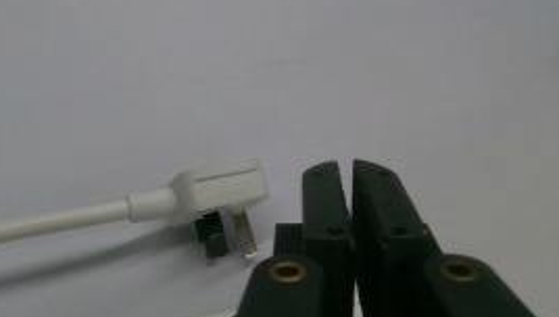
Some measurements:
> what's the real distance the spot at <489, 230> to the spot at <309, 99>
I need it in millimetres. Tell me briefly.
The 3D distance between the spot at <489, 230> and the spot at <309, 99> comes to 125 millimeters.
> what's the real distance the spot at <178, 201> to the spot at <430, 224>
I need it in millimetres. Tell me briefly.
The 3D distance between the spot at <178, 201> and the spot at <430, 224> comes to 127 millimeters.
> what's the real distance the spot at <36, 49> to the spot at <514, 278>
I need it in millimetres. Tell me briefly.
The 3D distance between the spot at <36, 49> and the spot at <514, 278> comes to 281 millimeters.
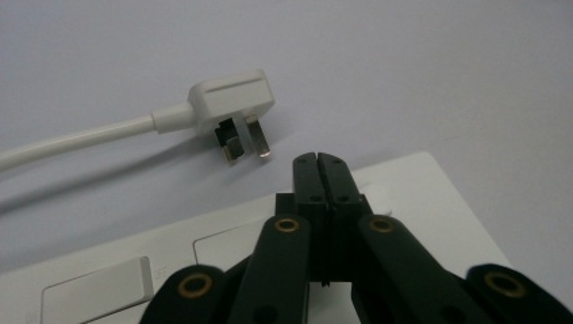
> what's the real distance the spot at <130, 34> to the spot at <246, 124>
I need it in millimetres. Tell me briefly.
The 3D distance between the spot at <130, 34> and the spot at <246, 124> comes to 115 millimeters.
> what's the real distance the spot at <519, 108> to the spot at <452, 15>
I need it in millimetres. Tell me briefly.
The 3D distance between the spot at <519, 108> and the spot at <452, 15> comes to 104 millimeters.
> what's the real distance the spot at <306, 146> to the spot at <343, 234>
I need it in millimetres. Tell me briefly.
The 3D distance between the spot at <306, 146> and the spot at <343, 234> comes to 84 millimeters.
